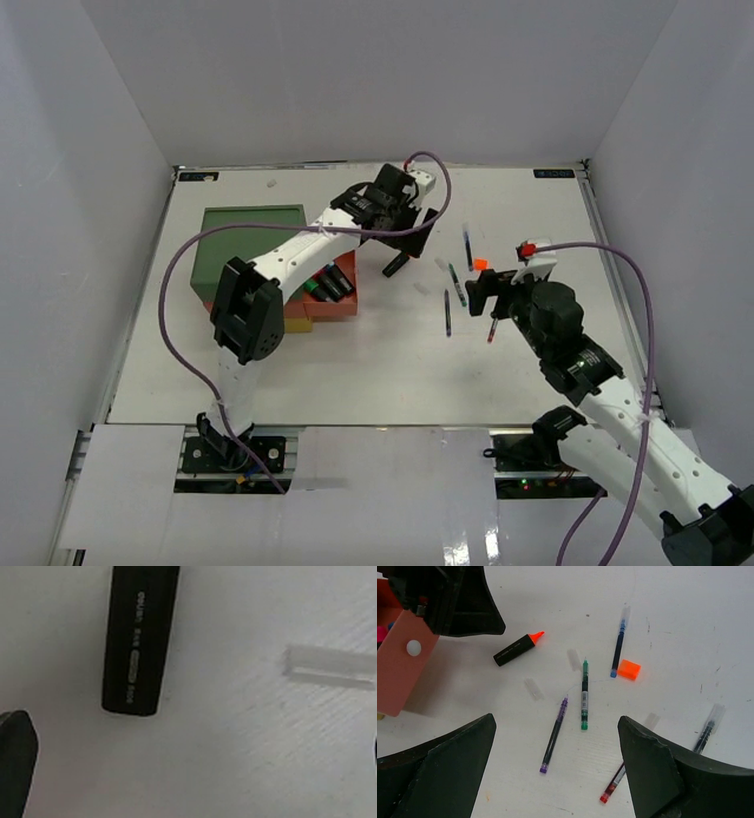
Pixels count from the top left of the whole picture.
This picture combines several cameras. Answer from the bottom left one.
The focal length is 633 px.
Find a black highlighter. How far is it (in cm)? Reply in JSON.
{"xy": [140, 629], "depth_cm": 26.0}
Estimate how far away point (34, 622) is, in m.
0.27
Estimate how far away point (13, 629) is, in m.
0.27
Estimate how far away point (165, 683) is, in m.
0.28
